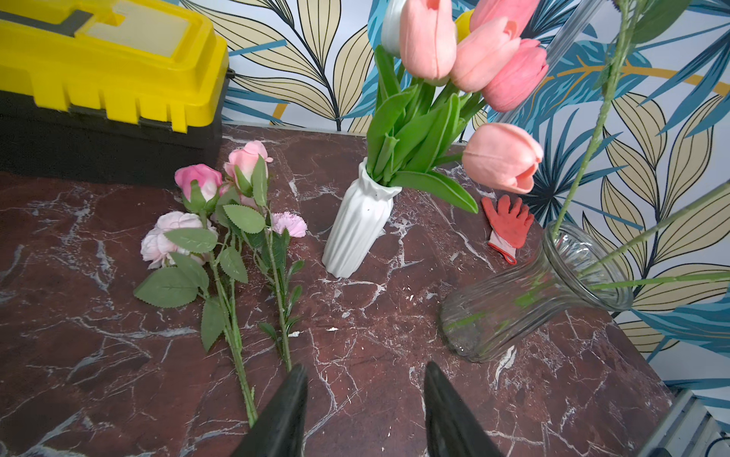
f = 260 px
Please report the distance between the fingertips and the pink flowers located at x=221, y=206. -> approximately 11.5 inches
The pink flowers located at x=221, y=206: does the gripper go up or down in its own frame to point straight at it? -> down
